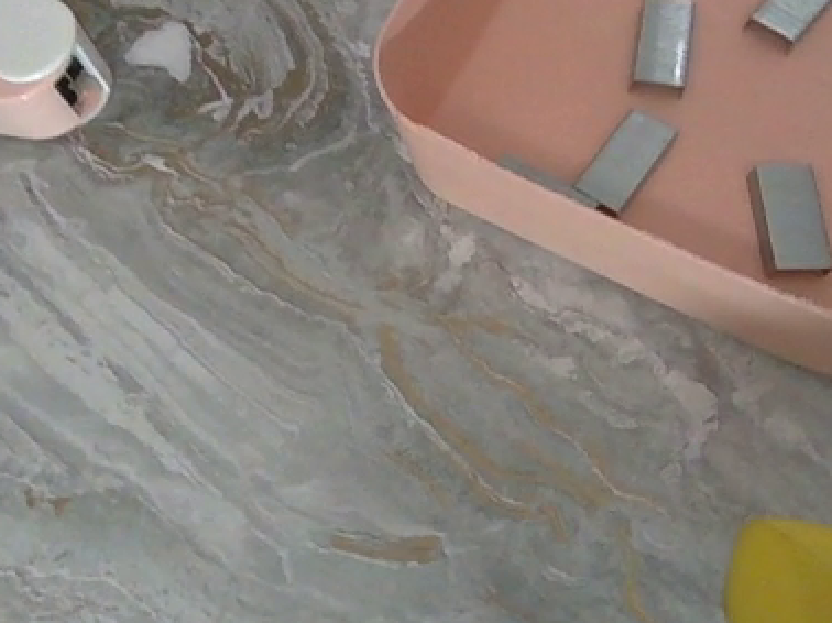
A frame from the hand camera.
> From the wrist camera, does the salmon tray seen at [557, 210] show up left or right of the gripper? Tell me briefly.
From what I can see, right.
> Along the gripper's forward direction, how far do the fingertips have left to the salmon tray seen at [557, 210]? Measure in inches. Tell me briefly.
3.5 inches ahead.
